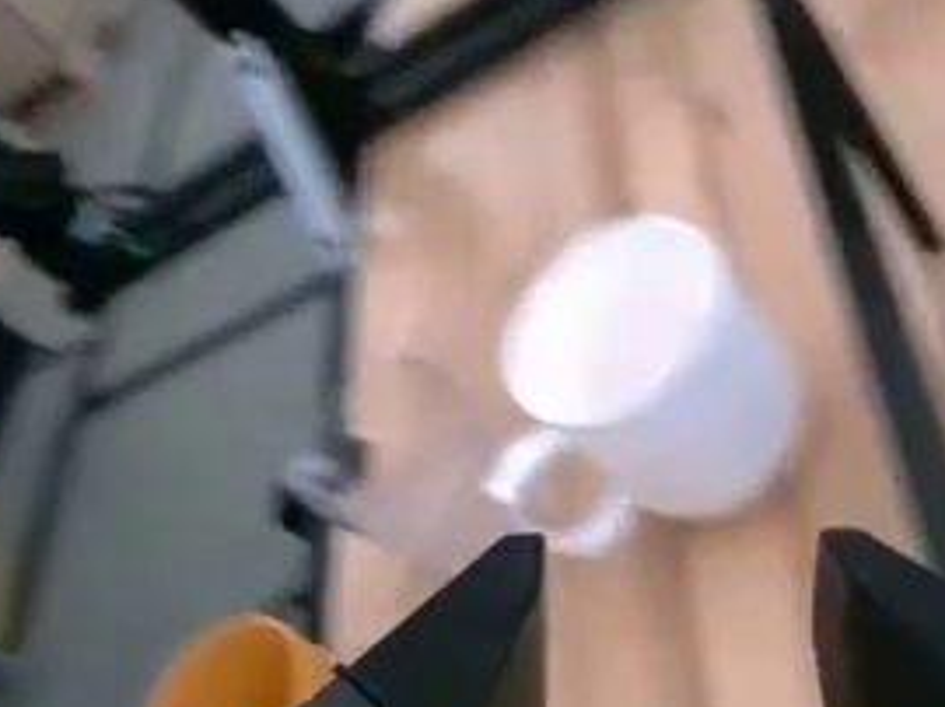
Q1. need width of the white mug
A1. 3.7 inches

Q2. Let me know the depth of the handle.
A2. 17.2 inches

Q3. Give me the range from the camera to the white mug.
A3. 14.7 inches

